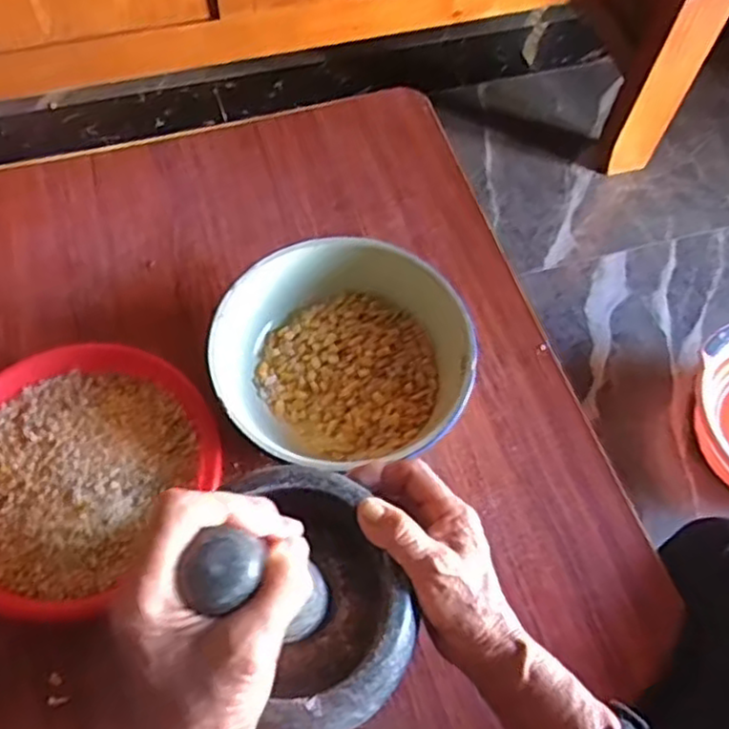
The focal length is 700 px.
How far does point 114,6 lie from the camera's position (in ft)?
3.06

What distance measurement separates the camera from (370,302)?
59.9 cm

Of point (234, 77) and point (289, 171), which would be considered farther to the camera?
point (234, 77)

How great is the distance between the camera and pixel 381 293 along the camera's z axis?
594 millimetres

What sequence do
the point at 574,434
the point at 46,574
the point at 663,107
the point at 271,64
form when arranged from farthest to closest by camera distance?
the point at 271,64, the point at 663,107, the point at 574,434, the point at 46,574

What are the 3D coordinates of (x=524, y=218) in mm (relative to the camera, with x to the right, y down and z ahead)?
(345, -317, 1518)

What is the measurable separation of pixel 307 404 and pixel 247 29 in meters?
0.70

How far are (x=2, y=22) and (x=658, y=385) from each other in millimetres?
1197

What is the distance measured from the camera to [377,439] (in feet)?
1.76

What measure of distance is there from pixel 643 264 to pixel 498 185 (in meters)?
0.34

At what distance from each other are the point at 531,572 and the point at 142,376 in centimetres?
33.7

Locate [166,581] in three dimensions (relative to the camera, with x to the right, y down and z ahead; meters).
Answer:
(-0.080, 0.088, 0.283)

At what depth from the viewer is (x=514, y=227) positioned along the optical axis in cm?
149.5

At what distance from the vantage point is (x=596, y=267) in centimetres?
142.3

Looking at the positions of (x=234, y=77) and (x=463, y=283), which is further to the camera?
(x=234, y=77)

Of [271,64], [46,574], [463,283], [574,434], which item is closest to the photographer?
[46,574]

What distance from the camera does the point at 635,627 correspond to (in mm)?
505

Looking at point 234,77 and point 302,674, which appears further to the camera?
point 234,77

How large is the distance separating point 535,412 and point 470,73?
4.518 ft

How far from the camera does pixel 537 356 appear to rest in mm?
606

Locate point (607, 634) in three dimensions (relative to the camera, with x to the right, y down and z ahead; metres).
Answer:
(0.171, 0.190, 0.502)

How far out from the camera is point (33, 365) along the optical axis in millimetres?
556

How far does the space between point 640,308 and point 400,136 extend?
0.87 m
